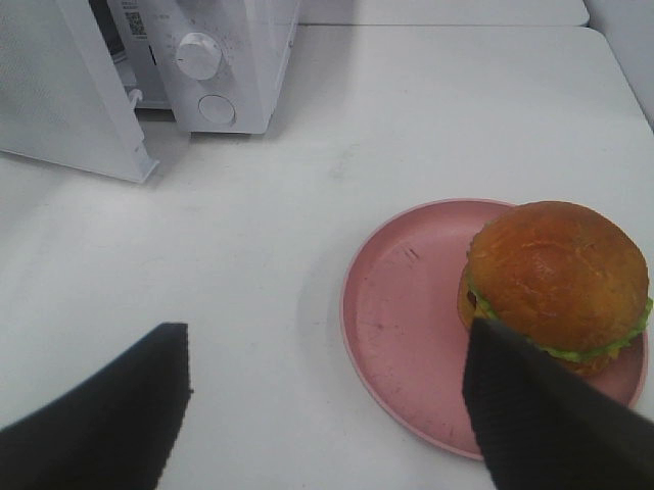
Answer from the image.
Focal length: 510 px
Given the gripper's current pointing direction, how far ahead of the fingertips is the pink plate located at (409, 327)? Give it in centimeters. 23.2 cm from the fingertips.
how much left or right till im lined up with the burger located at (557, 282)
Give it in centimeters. Approximately 13.7 cm to the right.
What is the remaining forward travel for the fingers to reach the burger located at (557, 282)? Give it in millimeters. About 163 mm.
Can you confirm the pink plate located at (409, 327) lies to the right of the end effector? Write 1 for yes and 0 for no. 1
